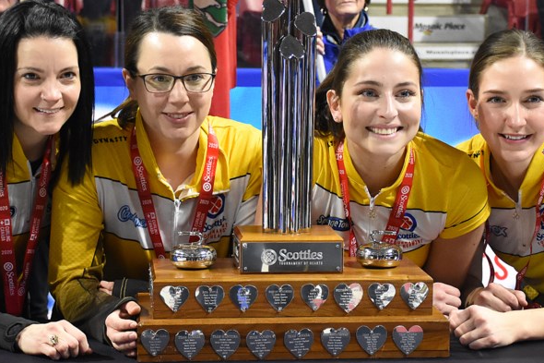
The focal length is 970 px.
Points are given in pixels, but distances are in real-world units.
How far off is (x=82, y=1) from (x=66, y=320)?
99.0 inches

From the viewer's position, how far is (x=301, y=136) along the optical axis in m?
1.58

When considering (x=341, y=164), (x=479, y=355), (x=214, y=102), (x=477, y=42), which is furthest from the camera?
(x=477, y=42)

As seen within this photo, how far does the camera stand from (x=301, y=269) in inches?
58.8

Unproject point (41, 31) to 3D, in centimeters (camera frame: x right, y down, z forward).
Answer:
(-40, -26, 170)

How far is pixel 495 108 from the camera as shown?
1.79 meters

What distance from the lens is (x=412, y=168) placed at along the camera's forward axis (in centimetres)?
177

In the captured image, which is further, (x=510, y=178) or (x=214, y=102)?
(x=214, y=102)

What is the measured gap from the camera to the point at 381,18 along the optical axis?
5265 millimetres

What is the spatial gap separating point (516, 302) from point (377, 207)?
302mm

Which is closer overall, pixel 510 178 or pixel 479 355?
pixel 479 355

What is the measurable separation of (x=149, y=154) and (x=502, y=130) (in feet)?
2.13

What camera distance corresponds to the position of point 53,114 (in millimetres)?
1706

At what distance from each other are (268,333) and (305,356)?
71mm

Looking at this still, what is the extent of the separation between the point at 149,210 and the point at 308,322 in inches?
16.8

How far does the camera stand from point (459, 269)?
1854 millimetres

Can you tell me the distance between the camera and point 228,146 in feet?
6.08

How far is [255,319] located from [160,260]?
22cm

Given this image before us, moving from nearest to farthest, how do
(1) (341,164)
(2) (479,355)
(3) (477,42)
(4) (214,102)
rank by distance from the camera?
1. (2) (479,355)
2. (1) (341,164)
3. (4) (214,102)
4. (3) (477,42)

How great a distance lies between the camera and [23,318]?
170cm

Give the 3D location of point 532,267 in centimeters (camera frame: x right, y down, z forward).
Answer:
(51, 17, 187)

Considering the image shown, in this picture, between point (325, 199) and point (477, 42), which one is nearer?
point (325, 199)

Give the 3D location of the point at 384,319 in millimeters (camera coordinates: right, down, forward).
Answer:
(174, 212, 1484)
